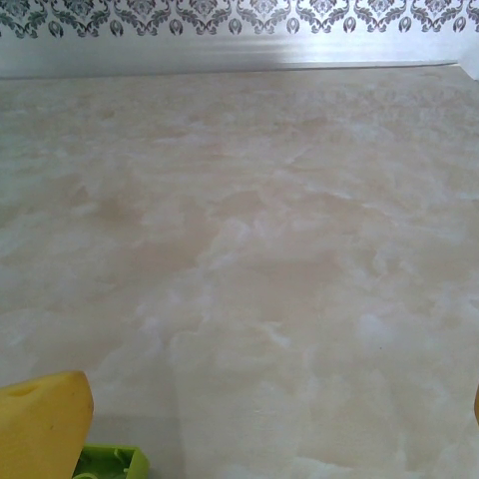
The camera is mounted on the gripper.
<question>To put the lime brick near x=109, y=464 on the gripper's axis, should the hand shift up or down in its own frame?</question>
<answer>It's down.</answer>
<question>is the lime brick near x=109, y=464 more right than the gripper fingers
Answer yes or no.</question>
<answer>No</answer>
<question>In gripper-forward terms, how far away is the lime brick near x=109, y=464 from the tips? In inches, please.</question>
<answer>I'd say 1.0 inches.</answer>
